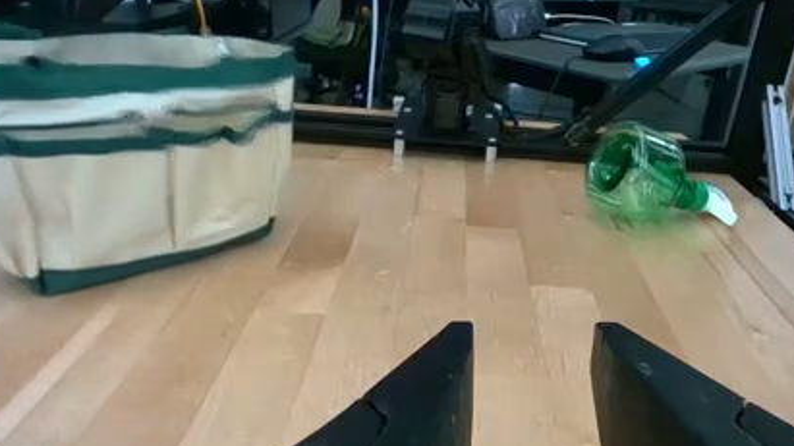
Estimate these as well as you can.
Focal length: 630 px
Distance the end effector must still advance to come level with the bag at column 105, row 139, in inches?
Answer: 11.2 in
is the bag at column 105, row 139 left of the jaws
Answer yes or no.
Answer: yes
